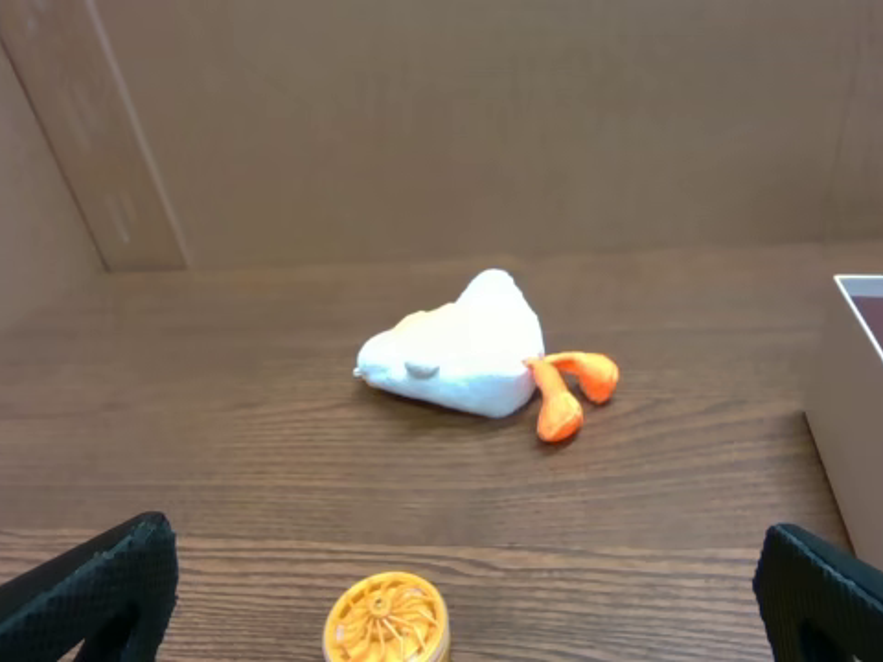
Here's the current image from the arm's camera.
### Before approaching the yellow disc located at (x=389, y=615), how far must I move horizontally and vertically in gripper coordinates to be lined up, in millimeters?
Left: 34 mm and down: 141 mm.

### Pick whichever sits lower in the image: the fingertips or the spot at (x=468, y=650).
The spot at (x=468, y=650).

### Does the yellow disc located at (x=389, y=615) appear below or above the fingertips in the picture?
Below.

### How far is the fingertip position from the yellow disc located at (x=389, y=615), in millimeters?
175 mm.

